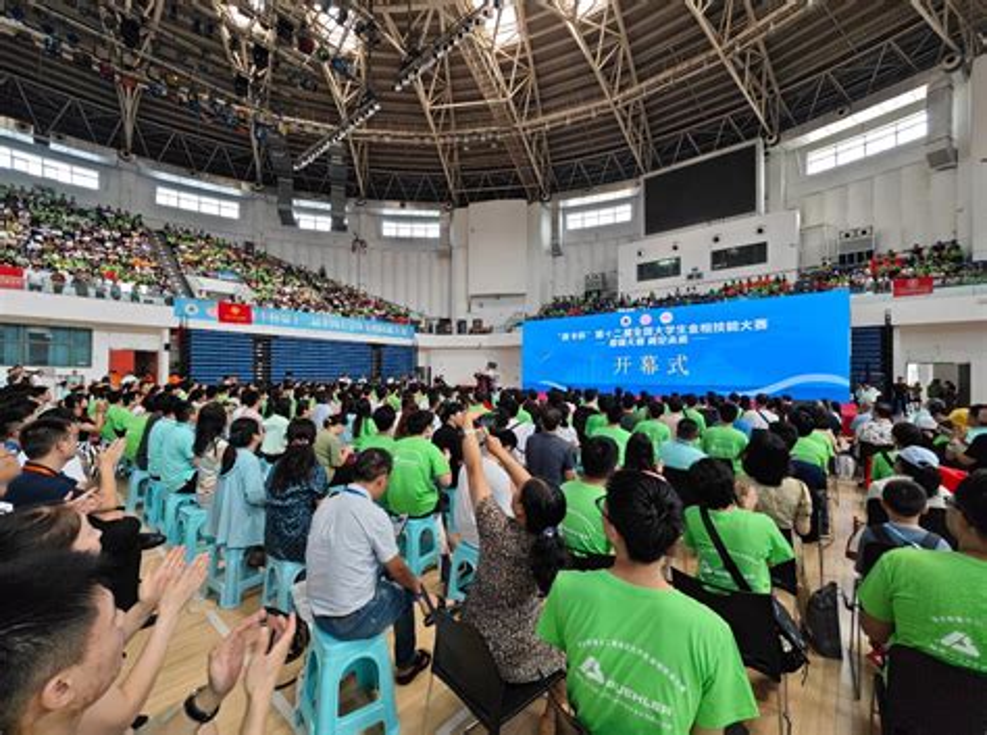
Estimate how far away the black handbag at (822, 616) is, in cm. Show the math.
Edge pixels: (831, 581), (836, 660)
True span ≈ 37.6 cm
Apparent span = √((836 − 831)² + (660 − 581)²) = 79 px
Focal length ≈ 460 px
Distance from the camera = focal length × true span / apparent span = 460 × 37.6 / 79 = 218.9 cm
